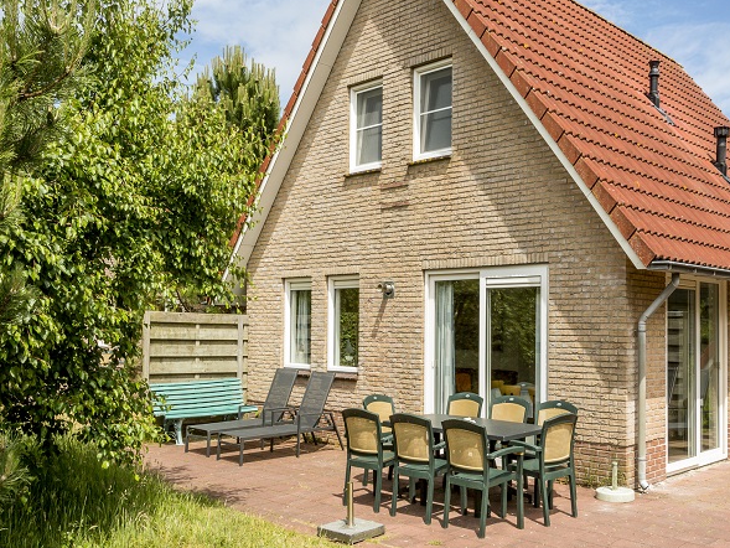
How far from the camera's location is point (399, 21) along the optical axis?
38.8 ft

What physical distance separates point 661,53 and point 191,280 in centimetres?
1291

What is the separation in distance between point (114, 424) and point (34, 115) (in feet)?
10.5

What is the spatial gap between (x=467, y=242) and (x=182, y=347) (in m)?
6.04

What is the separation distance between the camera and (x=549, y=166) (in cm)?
942

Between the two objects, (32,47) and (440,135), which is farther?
(440,135)

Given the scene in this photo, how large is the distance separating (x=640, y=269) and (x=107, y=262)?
5724 mm

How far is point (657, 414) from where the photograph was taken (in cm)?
884

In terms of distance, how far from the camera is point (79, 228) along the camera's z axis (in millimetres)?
5656

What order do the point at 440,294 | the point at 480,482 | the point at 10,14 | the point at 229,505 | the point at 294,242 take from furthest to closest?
the point at 294,242 > the point at 440,294 > the point at 229,505 > the point at 480,482 > the point at 10,14

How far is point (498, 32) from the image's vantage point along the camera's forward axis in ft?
33.0

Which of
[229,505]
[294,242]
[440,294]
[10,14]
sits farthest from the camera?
[294,242]

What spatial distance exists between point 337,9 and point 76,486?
28.5 feet

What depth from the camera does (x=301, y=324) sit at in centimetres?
1380

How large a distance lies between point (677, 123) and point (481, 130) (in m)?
4.28

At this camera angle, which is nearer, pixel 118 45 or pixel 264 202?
pixel 118 45

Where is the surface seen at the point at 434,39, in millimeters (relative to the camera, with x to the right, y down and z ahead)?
(1076, -3568, 11226)

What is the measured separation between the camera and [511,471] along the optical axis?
7266mm

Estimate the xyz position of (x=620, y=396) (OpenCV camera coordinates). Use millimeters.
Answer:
(3039, 1452, 8438)

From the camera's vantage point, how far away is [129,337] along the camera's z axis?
21.9ft

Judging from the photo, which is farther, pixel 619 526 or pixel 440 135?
pixel 440 135

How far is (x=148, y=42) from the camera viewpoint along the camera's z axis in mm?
9852

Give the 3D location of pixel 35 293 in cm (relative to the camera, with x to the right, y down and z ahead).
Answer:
(-167, 10, 389)
